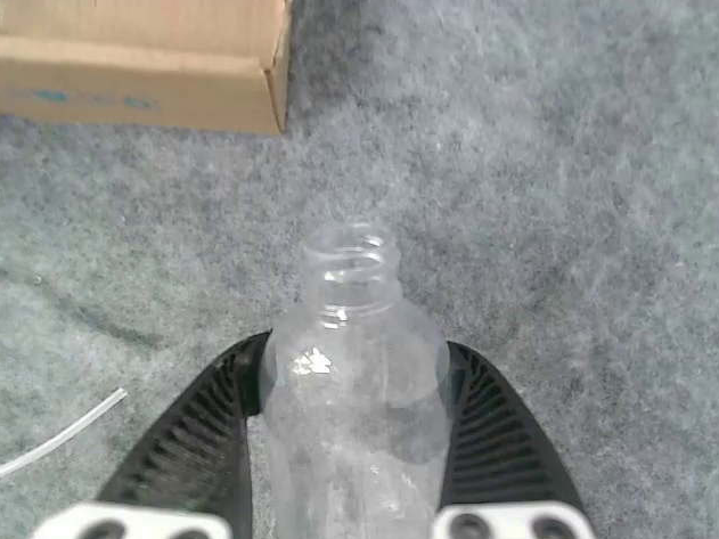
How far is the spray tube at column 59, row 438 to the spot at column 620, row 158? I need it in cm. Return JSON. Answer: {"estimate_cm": 22.4}
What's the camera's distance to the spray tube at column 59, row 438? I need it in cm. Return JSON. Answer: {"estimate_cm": 17.4}
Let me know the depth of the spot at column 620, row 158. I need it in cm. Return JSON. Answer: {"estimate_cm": 19.6}
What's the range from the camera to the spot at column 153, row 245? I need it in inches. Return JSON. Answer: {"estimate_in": 7.1}
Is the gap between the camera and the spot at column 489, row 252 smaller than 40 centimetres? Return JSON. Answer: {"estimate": true}
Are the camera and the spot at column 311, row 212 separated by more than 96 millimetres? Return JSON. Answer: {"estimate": true}
